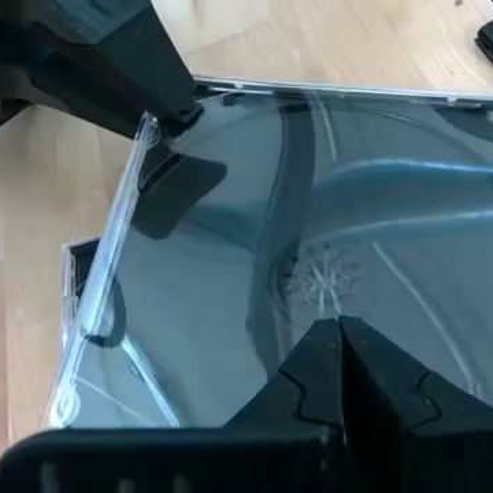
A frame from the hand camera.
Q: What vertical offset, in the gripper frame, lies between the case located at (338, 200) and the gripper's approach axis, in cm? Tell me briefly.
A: Around 2.3 centimeters up, I think.
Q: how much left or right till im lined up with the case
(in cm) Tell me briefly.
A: 0.4 centimeters to the right, more or less.
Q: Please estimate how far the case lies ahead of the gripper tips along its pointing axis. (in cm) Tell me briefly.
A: Approximately 3.9 centimeters.
